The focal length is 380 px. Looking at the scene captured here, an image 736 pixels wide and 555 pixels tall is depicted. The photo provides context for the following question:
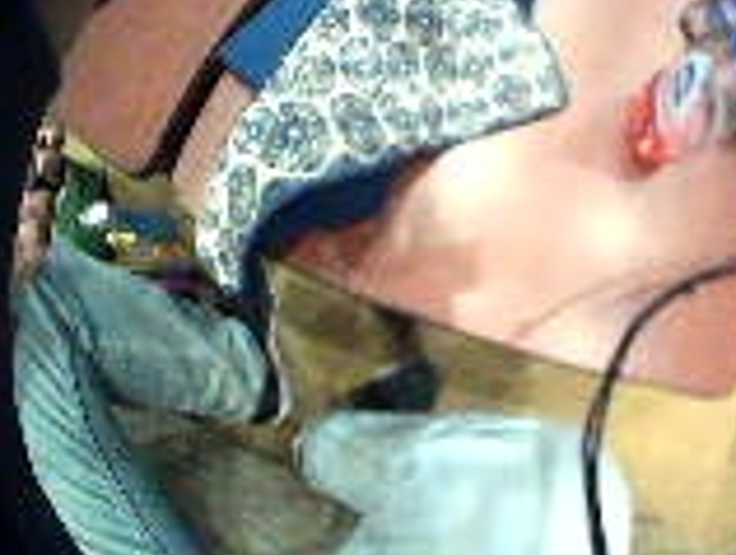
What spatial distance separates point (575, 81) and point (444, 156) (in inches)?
5.54

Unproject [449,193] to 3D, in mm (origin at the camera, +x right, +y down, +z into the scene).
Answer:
(63, -66, 296)

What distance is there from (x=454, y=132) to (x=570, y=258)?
0.461 feet

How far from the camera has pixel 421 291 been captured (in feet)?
0.97

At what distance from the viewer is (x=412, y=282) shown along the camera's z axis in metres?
0.30

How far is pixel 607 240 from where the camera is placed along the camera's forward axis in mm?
271

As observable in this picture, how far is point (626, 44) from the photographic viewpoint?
260mm

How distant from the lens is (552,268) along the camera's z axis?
280 mm

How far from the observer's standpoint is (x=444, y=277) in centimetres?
29.3

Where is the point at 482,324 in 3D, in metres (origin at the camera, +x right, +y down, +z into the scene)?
(0.087, 0.037, 0.289)

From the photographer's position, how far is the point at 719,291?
255 mm

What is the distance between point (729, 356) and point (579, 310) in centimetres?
18.7

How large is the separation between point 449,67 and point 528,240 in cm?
15.7

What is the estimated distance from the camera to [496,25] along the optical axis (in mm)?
270

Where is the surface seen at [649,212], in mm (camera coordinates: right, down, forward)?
(242, -55, 265)

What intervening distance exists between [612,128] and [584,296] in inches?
6.13

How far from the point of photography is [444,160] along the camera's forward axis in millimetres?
296

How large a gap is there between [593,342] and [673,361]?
91 millimetres
